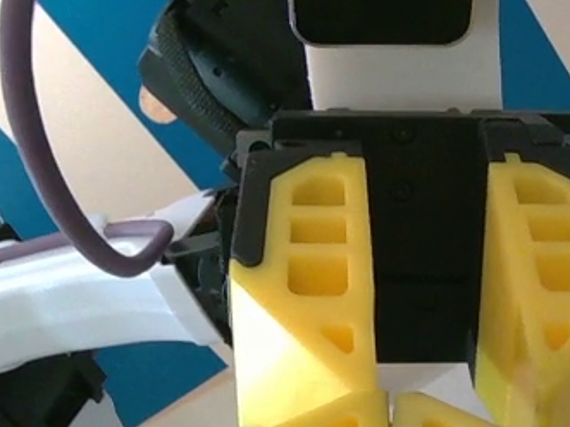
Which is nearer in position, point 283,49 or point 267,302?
point 267,302

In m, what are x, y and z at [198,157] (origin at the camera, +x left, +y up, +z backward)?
(0.093, 0.063, -0.769)

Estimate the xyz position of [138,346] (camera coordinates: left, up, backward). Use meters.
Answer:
(0.175, -0.162, -0.866)

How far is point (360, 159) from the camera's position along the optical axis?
0.146m

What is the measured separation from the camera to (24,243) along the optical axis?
15.67 inches

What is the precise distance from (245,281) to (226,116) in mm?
144

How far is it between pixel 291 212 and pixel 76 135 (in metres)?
0.677

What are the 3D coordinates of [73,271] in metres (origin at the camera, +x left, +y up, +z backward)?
(0.103, -0.028, -0.353)

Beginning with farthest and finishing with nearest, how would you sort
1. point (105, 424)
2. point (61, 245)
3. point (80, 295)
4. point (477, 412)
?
1. point (477, 412)
2. point (105, 424)
3. point (61, 245)
4. point (80, 295)

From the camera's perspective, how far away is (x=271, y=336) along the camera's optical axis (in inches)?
4.42

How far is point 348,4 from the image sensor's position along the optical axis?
156 millimetres

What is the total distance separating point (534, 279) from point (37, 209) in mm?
756

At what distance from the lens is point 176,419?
90.7cm

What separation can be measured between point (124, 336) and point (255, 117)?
16.4 cm

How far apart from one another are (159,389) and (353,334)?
82.8 centimetres

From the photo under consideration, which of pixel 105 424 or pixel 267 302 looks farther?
pixel 105 424

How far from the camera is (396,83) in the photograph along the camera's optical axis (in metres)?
0.171

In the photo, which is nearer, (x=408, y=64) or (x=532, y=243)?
(x=532, y=243)

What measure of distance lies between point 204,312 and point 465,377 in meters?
0.524

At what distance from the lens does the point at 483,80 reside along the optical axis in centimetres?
16.8

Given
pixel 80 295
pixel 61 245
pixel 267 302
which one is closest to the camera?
pixel 267 302

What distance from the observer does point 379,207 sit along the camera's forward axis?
6.57 inches

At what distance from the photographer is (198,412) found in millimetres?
901
